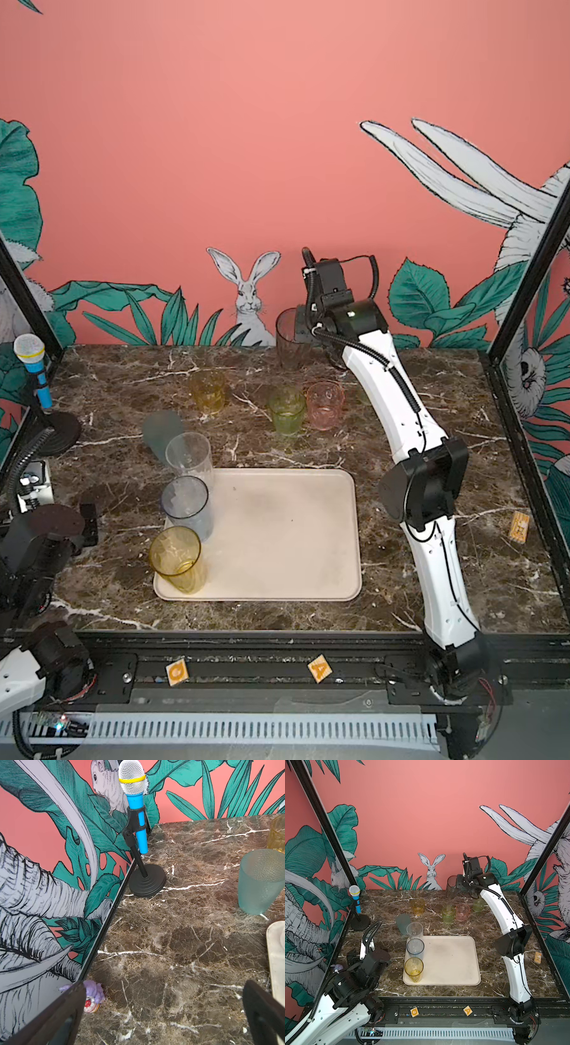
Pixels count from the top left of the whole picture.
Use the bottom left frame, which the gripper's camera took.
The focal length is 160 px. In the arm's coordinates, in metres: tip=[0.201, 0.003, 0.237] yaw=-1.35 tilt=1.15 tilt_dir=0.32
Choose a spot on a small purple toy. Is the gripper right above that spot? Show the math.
Small purple toy: at (91, 994)
Spot straight below the gripper: (189, 1018)
Gap right in the picture ≈ -0.171 m
Gap up in the picture ≈ 0.035 m
Picture right, in the arm's axes = (cos(yaw), sin(yaw)) = (cos(-1.35), sin(-1.35)) = (0.219, -0.976)
Picture up, in the arm's axes = (-sin(yaw), cos(yaw)) = (0.976, 0.219)
Move = gap right × picture right + gap up × picture up = -0.171 × (0.219, -0.976) + 0.035 × (0.976, 0.219) = (-0.003, 0.175) m
Target = tip + move = (0.201, 0.003) + (-0.003, 0.175) = (0.198, 0.178) m
Length of the move = √((-0.003)² + 0.175²) = 0.175 m
Lined up (within 0.02 m)? 0.175 ≥ 0.02, so no
